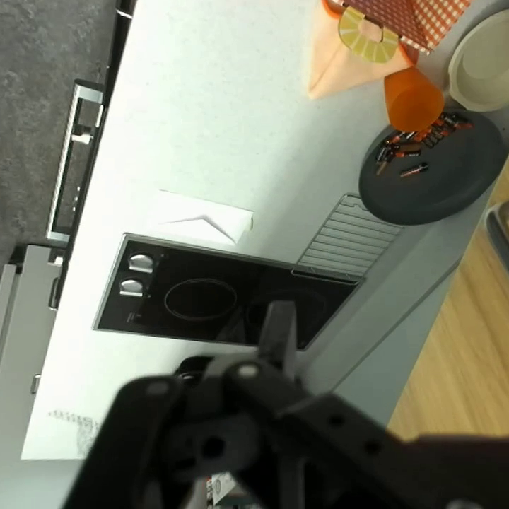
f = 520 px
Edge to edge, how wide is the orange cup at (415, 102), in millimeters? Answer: 81 millimeters.
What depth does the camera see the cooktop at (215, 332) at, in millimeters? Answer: 1204 millimeters.
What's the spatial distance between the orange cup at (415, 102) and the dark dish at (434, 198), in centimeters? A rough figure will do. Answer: 27 centimeters.
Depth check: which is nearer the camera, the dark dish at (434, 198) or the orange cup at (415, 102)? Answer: The orange cup.
